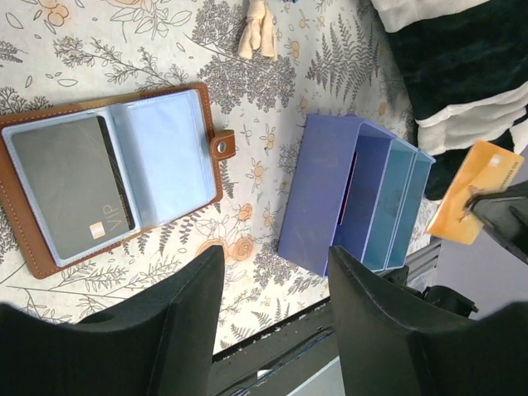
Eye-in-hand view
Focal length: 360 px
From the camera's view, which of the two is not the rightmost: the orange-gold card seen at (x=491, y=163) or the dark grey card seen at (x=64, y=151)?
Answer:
the dark grey card
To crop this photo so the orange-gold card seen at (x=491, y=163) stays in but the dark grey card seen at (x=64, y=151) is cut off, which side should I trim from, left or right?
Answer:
left
